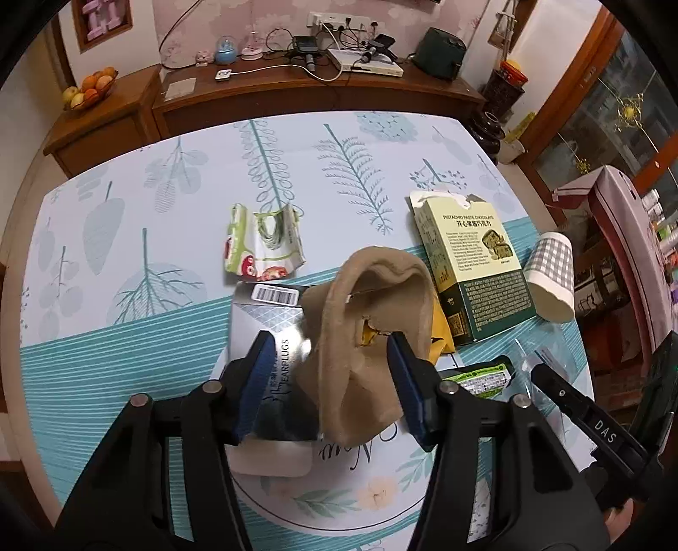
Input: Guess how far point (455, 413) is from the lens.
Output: 0.066 m from the camera.
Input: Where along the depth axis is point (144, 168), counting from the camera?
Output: I'd say 0.220 m.
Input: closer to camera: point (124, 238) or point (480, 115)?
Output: Point (124, 238).
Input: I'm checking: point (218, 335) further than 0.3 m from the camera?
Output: No.
